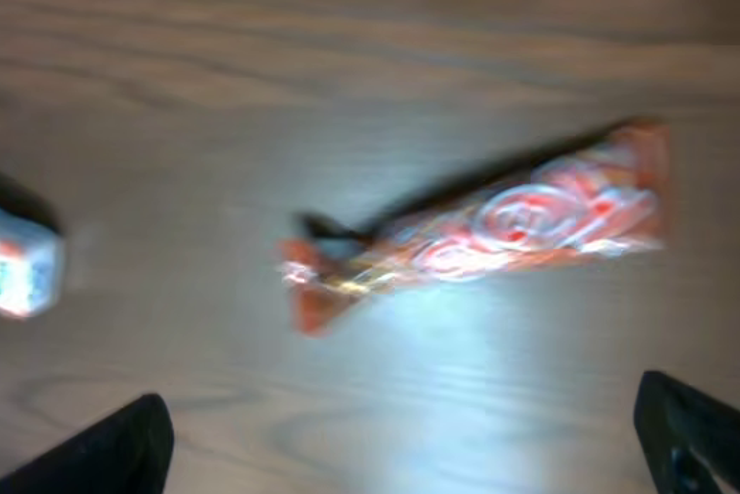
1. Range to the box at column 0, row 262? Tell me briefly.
Depth: 23.8 cm.
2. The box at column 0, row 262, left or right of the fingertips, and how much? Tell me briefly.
About 20.6 cm left, I think.
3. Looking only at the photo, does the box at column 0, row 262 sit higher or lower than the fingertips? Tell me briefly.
In the photo, the box at column 0, row 262 appears higher than the fingertips.
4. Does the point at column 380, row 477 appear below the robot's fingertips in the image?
Yes.
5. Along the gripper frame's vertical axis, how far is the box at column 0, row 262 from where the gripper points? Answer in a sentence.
It's 3.2 cm down.
